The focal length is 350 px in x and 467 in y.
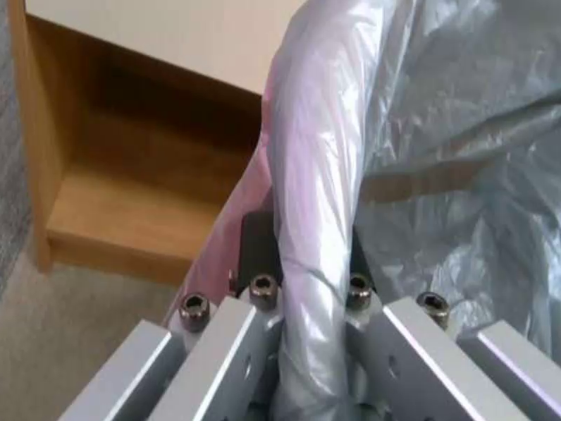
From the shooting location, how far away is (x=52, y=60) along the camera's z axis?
33.0cm

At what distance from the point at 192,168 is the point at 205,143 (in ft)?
0.191

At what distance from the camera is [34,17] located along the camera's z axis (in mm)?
273

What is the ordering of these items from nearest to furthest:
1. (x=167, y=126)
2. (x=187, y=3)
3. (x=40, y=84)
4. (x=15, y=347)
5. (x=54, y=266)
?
(x=187, y=3) → (x=40, y=84) → (x=15, y=347) → (x=54, y=266) → (x=167, y=126)

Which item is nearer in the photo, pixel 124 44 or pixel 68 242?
pixel 124 44

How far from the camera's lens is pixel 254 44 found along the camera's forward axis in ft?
0.957

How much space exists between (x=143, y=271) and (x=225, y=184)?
0.160 m

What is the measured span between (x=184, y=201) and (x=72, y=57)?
198 mm

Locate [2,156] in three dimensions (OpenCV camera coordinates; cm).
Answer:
(-42.3, -6.2, 49.5)

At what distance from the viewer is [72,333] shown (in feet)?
1.353

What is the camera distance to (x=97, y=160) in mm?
476

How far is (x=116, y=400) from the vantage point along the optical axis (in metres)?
0.067

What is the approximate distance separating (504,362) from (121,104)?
1.930 feet

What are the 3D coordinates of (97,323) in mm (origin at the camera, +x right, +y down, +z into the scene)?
(-233, 108, 429)

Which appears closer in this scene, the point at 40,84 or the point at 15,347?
the point at 40,84

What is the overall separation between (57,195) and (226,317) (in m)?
0.433

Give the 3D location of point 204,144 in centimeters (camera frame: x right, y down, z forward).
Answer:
(-12.9, -8.5, 57.9)

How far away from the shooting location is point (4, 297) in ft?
1.318

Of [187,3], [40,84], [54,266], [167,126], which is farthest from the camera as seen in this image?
[167,126]

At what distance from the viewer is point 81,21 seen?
0.870 ft

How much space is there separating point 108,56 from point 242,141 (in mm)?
259

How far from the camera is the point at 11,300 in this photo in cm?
40.3

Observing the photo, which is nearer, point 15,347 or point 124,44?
point 124,44
